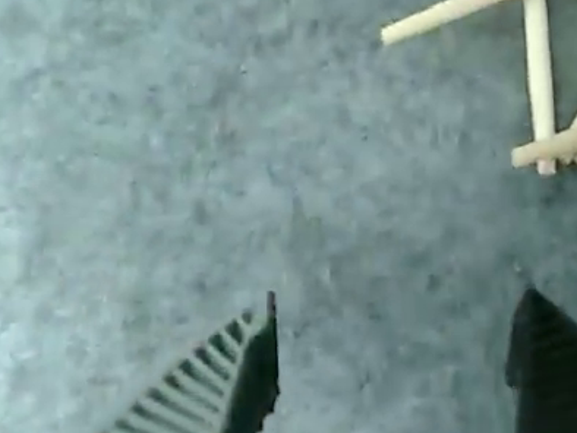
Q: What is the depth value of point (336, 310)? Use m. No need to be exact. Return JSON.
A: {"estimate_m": 0.14}
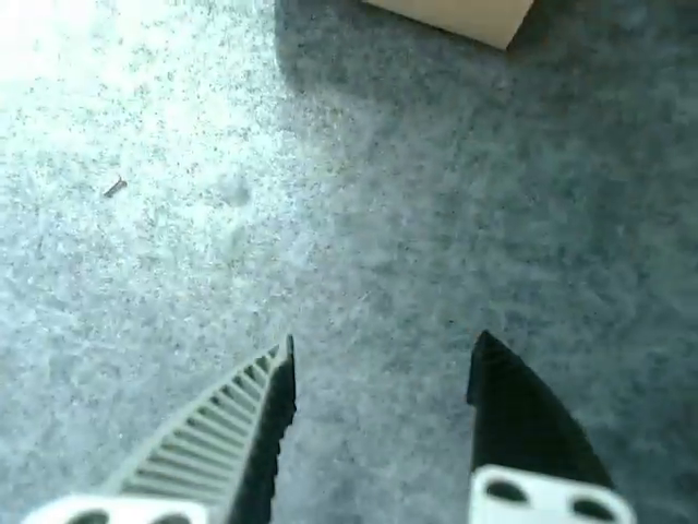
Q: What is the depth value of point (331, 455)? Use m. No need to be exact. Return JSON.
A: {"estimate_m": 0.15}
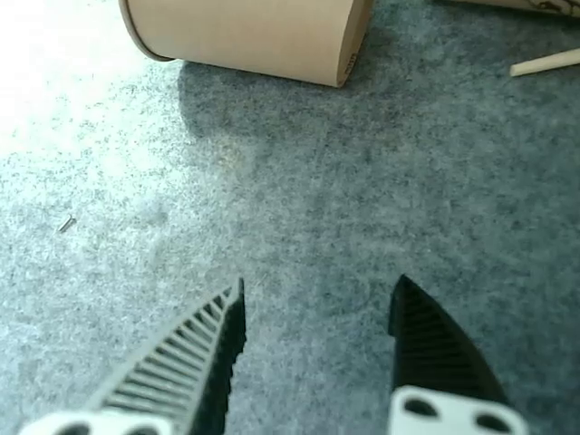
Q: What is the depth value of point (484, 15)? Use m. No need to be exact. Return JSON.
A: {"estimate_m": 0.16}
